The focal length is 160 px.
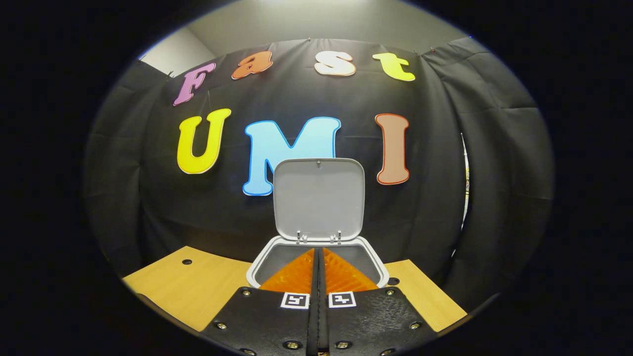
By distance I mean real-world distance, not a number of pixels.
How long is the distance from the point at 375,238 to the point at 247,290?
23.64 inches

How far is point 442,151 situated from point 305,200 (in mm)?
602

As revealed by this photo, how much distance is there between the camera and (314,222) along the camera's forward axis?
1.054 ft

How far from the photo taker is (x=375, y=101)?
0.500 metres

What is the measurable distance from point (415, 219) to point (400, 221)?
7.4 cm

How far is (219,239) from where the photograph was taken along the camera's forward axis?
21.41 inches

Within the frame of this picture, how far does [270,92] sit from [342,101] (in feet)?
0.939

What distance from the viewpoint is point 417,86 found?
1.589 ft

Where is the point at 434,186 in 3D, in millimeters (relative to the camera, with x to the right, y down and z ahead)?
(478, 17, 516)

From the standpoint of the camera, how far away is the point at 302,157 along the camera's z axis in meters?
0.496

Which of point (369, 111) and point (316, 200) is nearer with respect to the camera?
point (316, 200)

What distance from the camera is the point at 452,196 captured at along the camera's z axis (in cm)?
48.4

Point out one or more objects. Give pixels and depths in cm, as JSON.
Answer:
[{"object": "bin", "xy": [319, 201], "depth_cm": 31.0}]

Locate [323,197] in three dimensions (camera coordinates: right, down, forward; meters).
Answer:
(0.011, 0.031, 0.308)

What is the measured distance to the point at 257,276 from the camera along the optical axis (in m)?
0.183

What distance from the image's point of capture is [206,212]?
0.525 metres

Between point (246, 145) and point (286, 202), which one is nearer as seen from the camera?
point (286, 202)

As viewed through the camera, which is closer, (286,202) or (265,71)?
(286,202)
